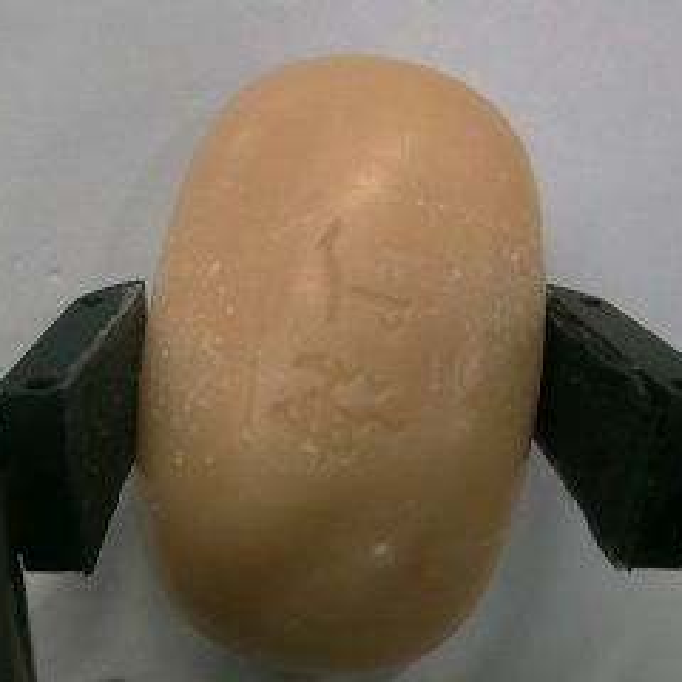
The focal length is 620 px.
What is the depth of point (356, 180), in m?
0.080
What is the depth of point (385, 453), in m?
0.075
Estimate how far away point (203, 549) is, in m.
0.078
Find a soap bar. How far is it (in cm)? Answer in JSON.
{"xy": [342, 336], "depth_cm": 7.6}
